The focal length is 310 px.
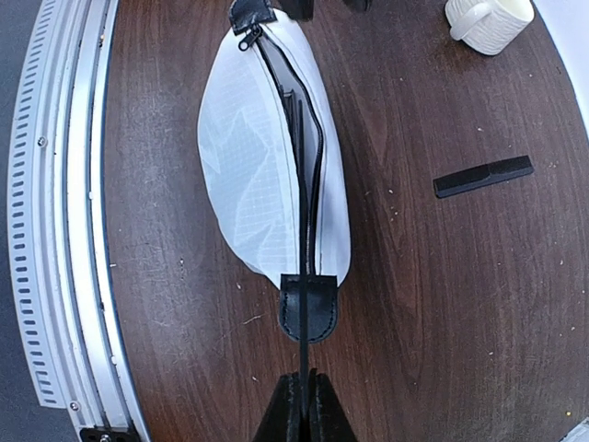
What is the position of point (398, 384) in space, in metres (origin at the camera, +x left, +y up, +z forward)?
(-0.101, -0.168, 0.277)

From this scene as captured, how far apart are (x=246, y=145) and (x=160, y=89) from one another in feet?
0.53

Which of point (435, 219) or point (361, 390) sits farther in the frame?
point (435, 219)

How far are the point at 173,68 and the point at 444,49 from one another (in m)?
0.32

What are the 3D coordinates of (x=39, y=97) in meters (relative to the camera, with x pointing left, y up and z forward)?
(0.291, 0.136, 0.247)

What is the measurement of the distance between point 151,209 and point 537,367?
50.5cm

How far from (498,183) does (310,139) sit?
0.28 m

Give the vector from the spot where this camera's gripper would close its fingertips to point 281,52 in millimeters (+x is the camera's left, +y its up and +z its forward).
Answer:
(12, 155, 80)

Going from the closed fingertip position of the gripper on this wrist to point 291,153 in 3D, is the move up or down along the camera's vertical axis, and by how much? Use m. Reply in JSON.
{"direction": "up", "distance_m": 0.089}

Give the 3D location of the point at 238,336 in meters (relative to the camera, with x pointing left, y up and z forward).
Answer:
(0.053, -0.104, 0.261)

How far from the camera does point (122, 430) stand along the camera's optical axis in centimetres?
23.2

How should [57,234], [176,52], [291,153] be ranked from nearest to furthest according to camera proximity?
[291,153], [57,234], [176,52]

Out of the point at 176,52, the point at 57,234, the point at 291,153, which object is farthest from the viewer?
the point at 176,52

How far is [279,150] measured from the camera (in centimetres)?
16.8

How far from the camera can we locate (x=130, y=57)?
27.0 cm

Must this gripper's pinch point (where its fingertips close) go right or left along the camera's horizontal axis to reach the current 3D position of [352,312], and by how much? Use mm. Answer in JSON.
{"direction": "right", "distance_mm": 48}

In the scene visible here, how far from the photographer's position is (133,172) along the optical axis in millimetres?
261

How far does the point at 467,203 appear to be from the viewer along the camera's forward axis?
0.31m

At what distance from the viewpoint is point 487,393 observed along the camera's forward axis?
0.954ft

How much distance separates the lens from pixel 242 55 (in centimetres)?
18.3

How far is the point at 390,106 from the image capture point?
0.30 meters

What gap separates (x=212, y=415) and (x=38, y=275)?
0.22 metres

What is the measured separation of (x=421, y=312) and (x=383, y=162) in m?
0.15

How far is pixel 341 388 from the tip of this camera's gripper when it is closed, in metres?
0.21

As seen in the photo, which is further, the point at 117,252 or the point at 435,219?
the point at 435,219

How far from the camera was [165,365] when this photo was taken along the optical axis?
0.25m
